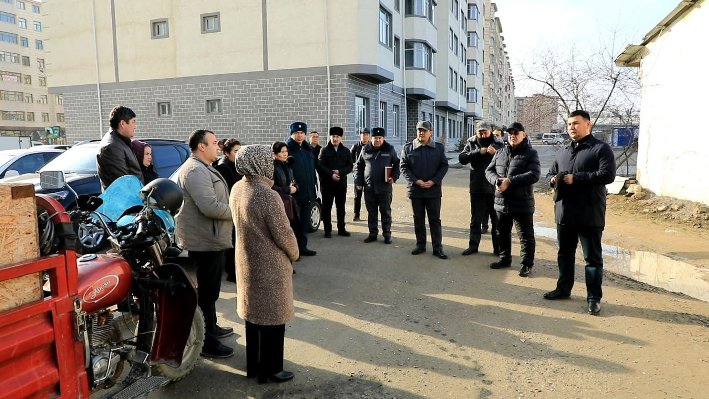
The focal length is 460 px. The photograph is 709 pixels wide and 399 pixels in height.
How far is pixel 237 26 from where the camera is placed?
1884 centimetres

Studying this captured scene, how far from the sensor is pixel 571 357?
3.89 meters

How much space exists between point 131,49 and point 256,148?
2049 centimetres

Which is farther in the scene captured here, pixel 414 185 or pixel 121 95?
pixel 121 95

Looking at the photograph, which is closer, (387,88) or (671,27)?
(671,27)

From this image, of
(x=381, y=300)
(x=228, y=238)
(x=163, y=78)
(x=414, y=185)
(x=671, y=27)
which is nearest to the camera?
(x=228, y=238)

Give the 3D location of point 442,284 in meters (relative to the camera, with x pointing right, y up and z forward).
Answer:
(1.11, -1.07, 5.85)

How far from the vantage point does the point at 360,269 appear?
6.46 m

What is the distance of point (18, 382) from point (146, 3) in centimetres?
2155

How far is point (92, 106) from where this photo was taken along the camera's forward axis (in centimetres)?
2156

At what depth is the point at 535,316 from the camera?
15.7 ft

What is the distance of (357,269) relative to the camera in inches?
254

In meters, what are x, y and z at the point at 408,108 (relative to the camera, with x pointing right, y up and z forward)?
(3.26, 5.46, 27.98)

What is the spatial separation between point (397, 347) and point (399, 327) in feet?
1.44

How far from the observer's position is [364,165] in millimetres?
8547

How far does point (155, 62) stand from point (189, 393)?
65.4 feet

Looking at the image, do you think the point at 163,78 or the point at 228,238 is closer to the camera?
the point at 228,238

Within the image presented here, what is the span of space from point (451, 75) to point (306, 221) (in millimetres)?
29640

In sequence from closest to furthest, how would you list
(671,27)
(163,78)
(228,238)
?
(228,238), (671,27), (163,78)

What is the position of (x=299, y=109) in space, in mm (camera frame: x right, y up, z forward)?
(-2149, 3545, 18266)

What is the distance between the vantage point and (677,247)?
7668 millimetres

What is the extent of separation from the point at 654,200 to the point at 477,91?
38924mm

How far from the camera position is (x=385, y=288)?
5684 millimetres
